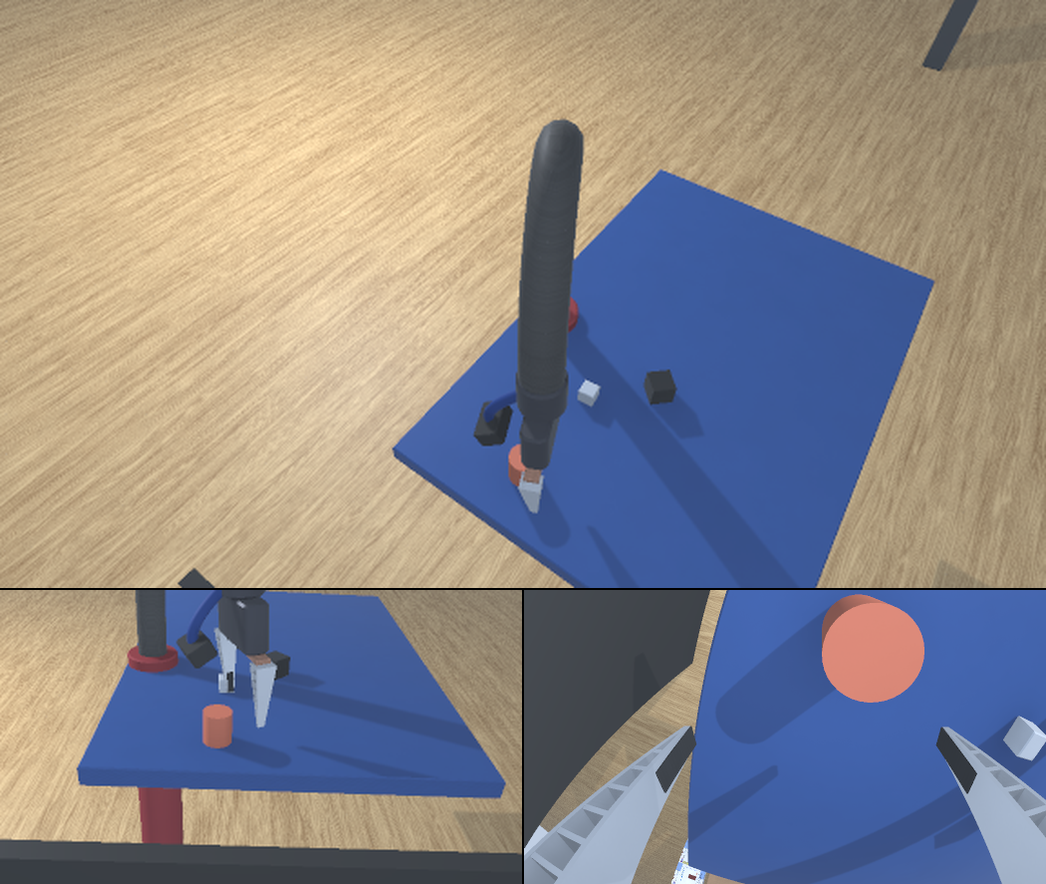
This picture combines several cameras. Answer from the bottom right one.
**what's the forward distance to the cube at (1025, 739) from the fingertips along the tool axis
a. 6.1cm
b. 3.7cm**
b

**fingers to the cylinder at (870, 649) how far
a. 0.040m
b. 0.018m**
a

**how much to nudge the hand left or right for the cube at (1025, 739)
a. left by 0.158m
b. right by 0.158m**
b

